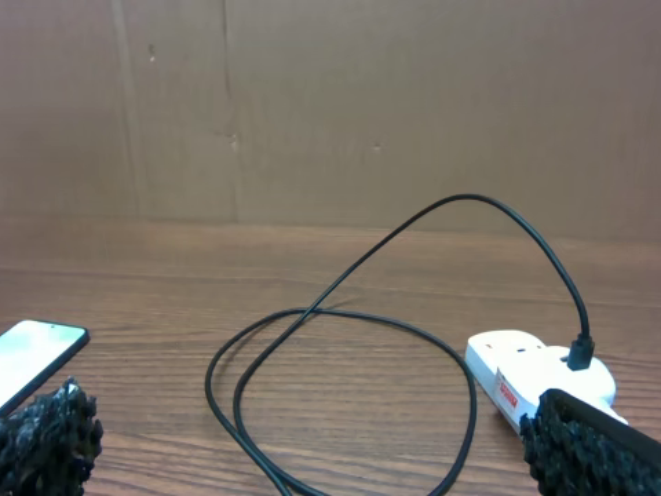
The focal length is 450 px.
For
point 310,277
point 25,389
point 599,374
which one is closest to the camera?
point 599,374

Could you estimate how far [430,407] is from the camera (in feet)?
1.114

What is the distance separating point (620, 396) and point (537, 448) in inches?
12.78

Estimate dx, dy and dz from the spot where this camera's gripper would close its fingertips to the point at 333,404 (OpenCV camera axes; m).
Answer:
(0.005, 0.084, 0.244)

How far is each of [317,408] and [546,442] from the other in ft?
0.862

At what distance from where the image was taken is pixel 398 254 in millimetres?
563

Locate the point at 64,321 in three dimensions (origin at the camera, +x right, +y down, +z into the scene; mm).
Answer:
(-259, 72, 426)

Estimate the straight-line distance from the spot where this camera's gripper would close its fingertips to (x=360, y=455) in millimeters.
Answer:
231

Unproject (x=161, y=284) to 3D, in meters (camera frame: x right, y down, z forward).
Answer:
(-0.187, 0.040, 0.489)

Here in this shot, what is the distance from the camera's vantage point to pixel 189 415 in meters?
0.326

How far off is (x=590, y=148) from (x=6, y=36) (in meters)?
0.767

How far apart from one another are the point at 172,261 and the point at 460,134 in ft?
1.294

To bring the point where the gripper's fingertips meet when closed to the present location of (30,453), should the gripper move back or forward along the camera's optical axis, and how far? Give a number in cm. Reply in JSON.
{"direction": "back", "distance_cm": 2.3}

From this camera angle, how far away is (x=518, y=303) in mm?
466

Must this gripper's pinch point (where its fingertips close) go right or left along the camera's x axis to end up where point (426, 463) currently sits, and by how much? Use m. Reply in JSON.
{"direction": "right", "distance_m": 0.065}

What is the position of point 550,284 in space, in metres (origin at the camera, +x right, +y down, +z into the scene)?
(0.244, 0.041, 0.502)

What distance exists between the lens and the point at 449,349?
395 mm

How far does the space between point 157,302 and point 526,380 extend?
349 mm

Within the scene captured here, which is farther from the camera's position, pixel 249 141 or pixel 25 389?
pixel 249 141

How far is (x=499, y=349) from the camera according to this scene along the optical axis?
1.186ft

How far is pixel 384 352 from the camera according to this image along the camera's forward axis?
1.294ft

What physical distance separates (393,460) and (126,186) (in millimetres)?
534

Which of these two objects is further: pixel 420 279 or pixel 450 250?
pixel 450 250

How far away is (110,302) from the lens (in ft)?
1.498

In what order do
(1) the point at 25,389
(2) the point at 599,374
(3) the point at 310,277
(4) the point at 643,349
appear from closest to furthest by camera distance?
(2) the point at 599,374
(1) the point at 25,389
(4) the point at 643,349
(3) the point at 310,277

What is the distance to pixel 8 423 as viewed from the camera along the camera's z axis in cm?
7.1

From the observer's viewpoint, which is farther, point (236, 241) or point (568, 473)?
point (236, 241)
